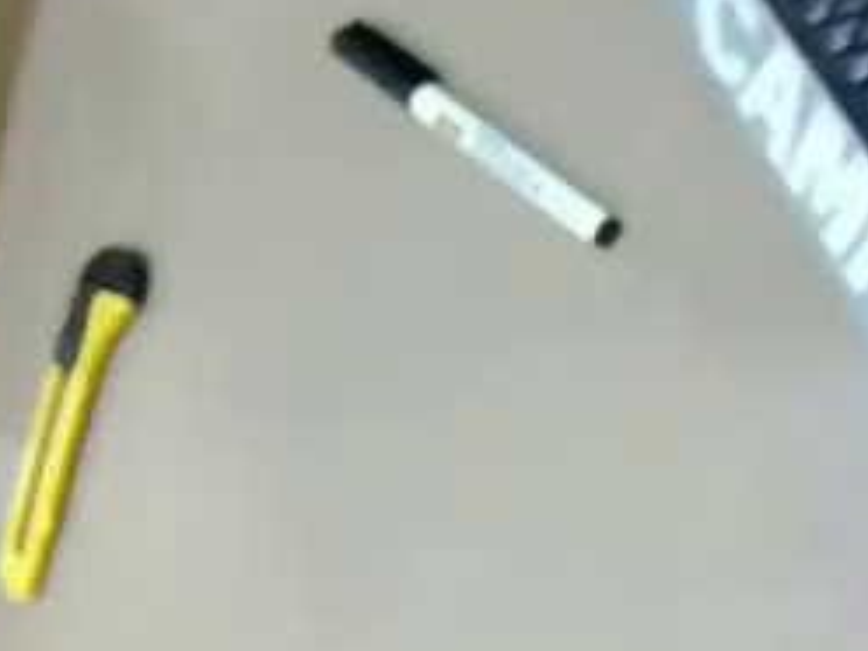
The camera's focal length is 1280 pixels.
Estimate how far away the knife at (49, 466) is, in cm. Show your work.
Actual size: about 14.7 cm
Edges: (6, 588), (126, 248)
Size in the image = sqrt((126 - 6)^2 + (588 - 248)^2) = 361 px
Depth = focal length * actual size / size in the image = 1280 * 14.7 / 361 = 52.1 cm
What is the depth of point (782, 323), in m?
0.336
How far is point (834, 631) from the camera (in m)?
0.316
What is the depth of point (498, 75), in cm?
40.3
